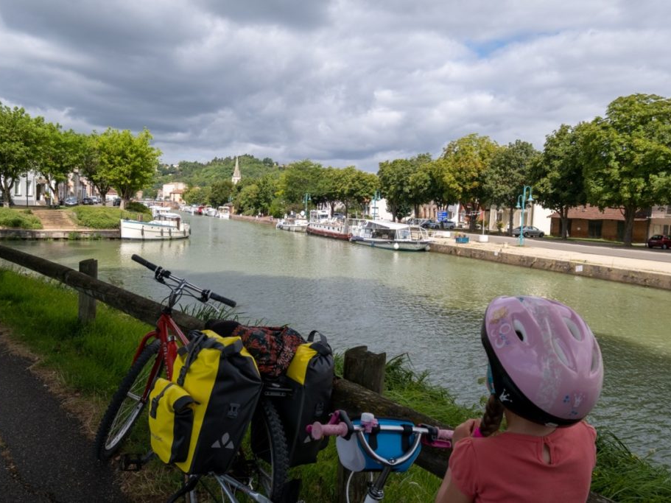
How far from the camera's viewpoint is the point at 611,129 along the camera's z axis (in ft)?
122

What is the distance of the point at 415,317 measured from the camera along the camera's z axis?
1575cm

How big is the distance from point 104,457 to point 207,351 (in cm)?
166

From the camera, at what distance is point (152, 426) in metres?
2.17

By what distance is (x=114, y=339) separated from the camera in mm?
5546

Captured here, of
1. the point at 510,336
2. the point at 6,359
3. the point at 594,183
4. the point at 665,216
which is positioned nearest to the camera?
the point at 510,336

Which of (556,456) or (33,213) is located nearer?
(556,456)

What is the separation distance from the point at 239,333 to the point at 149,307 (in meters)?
2.19

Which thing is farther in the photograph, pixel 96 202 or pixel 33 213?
pixel 96 202

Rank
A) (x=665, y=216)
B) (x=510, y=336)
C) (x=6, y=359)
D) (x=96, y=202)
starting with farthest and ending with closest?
(x=96, y=202)
(x=665, y=216)
(x=6, y=359)
(x=510, y=336)

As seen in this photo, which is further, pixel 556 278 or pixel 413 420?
pixel 556 278

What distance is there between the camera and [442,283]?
2364 cm

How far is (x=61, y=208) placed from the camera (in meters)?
48.1

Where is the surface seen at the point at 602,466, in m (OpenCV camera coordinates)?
(2.46, 1.98, 5.05)

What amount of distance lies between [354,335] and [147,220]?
130 ft

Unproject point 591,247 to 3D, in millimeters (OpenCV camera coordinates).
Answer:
(17414, -299, 37350)

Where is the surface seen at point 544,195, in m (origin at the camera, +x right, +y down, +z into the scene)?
(17.32, -4.63, 45.35)

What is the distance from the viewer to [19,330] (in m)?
5.97

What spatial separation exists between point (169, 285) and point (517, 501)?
2490 millimetres

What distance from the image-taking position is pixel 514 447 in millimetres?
1374

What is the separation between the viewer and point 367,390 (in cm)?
248

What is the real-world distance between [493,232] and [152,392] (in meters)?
63.6

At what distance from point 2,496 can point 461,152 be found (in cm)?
5597
